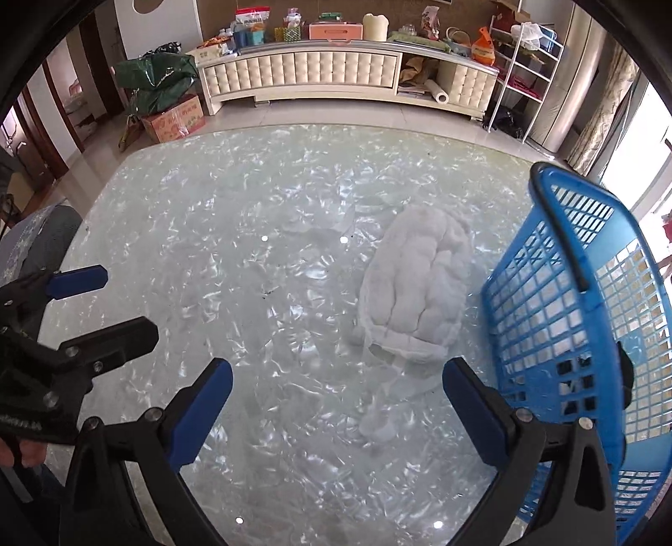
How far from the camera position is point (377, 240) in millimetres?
239

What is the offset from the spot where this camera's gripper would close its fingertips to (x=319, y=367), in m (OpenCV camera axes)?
(-0.015, 0.024, 0.056)

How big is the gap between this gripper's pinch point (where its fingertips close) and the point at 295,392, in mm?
71

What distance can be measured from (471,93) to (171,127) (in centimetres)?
170.0

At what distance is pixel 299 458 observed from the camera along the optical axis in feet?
0.503

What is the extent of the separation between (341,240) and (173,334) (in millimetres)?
177

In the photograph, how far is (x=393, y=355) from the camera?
0.190 m

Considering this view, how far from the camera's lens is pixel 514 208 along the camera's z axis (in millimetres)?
273

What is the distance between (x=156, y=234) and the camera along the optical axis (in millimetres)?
242

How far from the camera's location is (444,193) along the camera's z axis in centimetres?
27.4

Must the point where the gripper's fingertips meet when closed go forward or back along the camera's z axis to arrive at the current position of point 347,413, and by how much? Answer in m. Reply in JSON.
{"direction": "forward", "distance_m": 0.041}

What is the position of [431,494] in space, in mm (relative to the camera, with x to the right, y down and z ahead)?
(71, 158, 138)

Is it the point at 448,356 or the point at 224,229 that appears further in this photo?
the point at 224,229

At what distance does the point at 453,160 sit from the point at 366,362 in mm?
302

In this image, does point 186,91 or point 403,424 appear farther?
point 186,91

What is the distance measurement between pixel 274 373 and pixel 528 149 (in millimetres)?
1869

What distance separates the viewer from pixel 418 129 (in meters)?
1.094

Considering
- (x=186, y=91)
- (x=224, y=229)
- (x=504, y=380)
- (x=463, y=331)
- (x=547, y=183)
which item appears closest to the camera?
(x=547, y=183)

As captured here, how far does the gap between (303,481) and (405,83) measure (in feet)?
5.714

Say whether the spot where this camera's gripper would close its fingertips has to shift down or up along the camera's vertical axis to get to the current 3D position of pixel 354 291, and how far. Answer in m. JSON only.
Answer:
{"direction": "up", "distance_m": 0.032}

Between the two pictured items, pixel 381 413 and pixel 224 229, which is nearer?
pixel 381 413

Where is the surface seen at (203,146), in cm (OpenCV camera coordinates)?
(-21.1, -21.9, 32.2)

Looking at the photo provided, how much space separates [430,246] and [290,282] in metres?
0.122

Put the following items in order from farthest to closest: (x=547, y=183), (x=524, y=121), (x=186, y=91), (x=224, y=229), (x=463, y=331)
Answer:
(x=524, y=121)
(x=186, y=91)
(x=224, y=229)
(x=463, y=331)
(x=547, y=183)

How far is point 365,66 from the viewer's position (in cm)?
98.2

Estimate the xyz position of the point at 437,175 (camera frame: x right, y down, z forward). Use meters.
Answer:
(0.127, -0.141, 0.290)

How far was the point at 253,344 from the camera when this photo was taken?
192 millimetres
